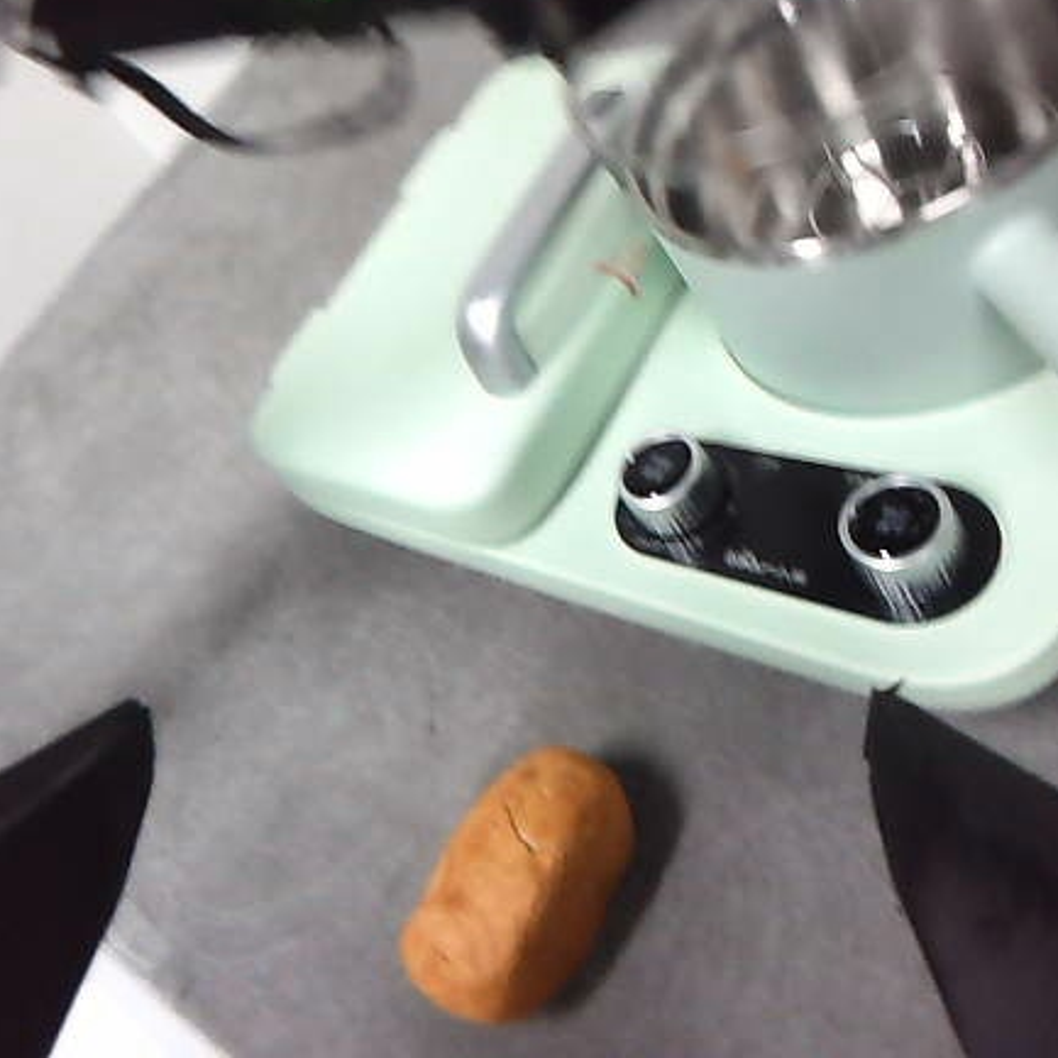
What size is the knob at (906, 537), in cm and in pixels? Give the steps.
Physical size ≈ 3.8 cm
Opposite edges: (869, 482), (942, 592)
Size in pixels = sqrt((942 - 869)^2 + (592 - 482)^2) = 132 px
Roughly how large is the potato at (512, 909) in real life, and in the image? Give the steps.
Physical size ≈ 9.0 cm
Opposite edges: (460, 1014), (588, 759)
Size in pixels = sqrt((588 - 460)^2 + (1014 - 759)^2) = 285 px
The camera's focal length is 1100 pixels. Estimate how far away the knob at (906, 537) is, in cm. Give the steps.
Depth = focal length * physical size / size in pixels = 1100 * 3.8 / 132 = 31.7 cm
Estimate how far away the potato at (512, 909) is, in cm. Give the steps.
Depth = focal length * physical size / size in pixels = 1100 * 9.0 / 285 = 34.7 cm
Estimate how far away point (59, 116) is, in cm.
147.8
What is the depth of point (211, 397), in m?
0.712
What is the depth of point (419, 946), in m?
0.365
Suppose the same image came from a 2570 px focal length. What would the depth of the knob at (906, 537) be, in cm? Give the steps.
Depth = focal length * physical size / size in pixels = 2570 * 3.8 / 132 = 74.0 cm
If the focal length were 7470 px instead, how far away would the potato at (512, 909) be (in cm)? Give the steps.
Depth = focal length * physical size / size in pixels = 7470 * 9.0 / 285 = 235.9 cm
